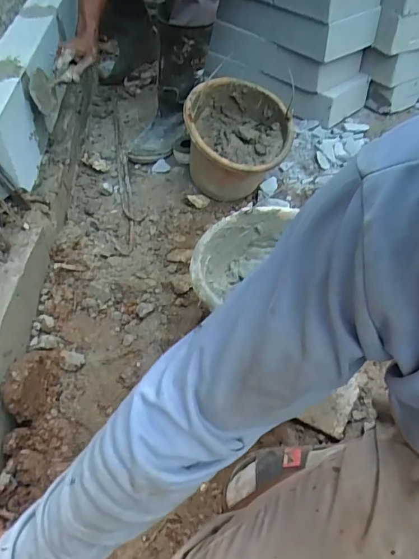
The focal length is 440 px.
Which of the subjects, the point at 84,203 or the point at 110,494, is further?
the point at 84,203

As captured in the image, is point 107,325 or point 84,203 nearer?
point 107,325

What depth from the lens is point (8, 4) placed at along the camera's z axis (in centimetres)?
124.1

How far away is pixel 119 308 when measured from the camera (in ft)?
2.997

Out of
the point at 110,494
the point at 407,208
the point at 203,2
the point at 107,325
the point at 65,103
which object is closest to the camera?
the point at 407,208

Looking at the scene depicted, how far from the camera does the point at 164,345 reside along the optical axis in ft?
2.772

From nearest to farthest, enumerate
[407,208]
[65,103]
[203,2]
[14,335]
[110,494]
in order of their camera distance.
[407,208], [110,494], [14,335], [203,2], [65,103]

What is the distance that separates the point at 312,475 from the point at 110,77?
147.4 cm

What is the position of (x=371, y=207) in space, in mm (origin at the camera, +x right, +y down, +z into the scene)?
(76, -34, 206)

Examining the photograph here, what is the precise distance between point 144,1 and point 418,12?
90.8cm

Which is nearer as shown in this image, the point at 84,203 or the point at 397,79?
the point at 84,203

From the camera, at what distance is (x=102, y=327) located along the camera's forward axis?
2.920ft

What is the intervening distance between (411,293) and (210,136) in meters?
1.004

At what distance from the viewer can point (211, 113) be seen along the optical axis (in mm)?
1141

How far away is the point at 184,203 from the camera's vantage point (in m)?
1.125

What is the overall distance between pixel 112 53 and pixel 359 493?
5.891 feet

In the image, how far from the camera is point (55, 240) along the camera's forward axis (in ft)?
3.223

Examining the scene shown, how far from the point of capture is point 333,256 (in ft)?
0.749

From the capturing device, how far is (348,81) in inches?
51.88

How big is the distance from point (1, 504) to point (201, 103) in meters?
0.949

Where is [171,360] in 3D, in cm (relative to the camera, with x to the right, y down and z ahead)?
(-3.0, 6.4, 34.4)

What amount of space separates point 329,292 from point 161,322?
2.186 feet

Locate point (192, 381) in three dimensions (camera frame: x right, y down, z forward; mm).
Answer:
(-12, 73, 318)
